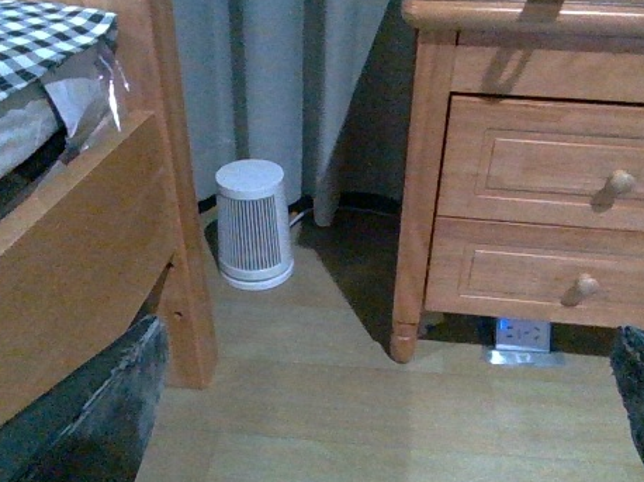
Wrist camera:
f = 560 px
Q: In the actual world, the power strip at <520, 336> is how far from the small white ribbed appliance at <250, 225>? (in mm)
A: approx. 450 millimetres
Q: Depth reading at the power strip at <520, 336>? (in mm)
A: approx. 812 millimetres
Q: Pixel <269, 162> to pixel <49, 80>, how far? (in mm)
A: approx. 566 millimetres
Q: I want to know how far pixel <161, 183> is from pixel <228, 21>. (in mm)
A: approx. 450 millimetres
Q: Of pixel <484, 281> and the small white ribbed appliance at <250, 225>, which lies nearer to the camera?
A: pixel <484, 281>
